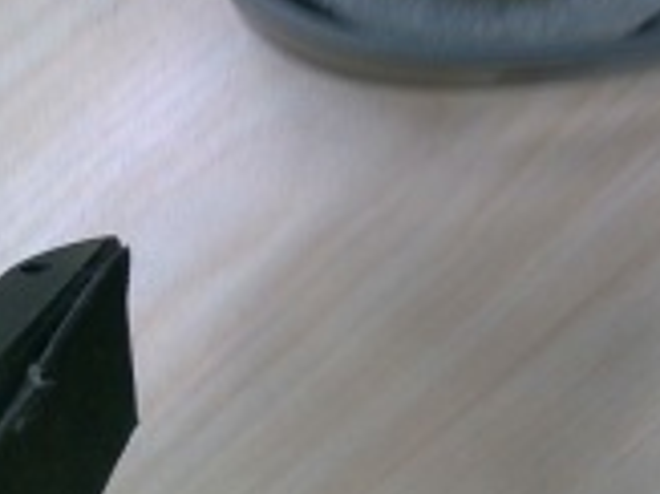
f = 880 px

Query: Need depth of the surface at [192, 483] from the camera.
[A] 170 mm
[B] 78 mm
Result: [A]
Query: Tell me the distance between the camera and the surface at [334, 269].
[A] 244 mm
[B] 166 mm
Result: [B]
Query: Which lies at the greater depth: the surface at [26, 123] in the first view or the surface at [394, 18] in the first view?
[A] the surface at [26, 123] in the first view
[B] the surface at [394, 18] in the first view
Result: [A]
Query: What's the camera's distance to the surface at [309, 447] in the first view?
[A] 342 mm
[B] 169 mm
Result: [B]
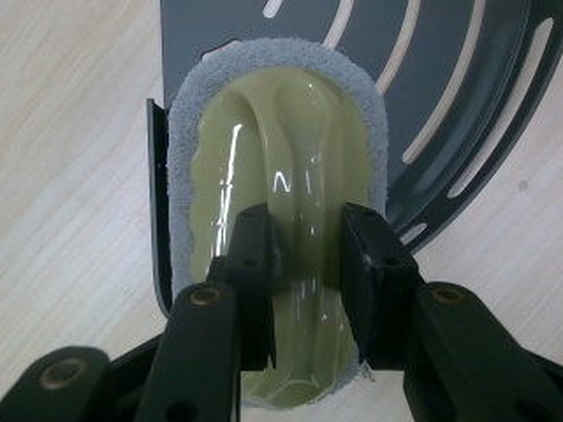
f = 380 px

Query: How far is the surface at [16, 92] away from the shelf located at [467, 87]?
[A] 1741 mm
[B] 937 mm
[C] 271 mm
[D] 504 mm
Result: [C]
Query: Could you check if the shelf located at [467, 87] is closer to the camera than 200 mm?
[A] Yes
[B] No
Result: [B]
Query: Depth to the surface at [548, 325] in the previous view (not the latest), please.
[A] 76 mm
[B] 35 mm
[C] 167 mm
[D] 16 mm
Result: [C]
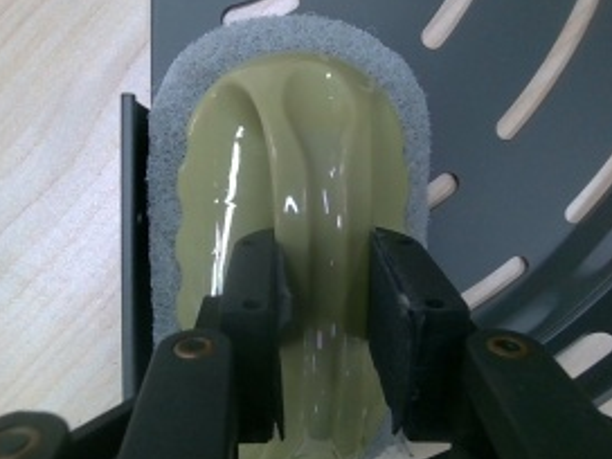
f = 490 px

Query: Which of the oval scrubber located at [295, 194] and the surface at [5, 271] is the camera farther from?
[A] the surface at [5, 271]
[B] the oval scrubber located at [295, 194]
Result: [A]
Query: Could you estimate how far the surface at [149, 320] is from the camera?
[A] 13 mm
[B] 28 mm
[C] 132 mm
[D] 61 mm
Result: [C]
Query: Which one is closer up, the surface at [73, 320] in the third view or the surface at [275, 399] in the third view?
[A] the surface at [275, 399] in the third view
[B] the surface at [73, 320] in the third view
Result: [A]
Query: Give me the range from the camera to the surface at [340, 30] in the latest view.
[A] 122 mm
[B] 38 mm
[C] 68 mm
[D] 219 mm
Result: [A]
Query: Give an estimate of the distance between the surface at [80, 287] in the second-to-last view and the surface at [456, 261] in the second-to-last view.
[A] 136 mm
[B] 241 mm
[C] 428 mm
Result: [B]
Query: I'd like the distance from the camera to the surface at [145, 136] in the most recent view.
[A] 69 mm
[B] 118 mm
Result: [B]
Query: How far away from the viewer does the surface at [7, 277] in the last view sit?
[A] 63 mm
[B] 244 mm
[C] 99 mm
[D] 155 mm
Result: [D]
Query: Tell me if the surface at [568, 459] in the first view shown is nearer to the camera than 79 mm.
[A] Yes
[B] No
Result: [B]
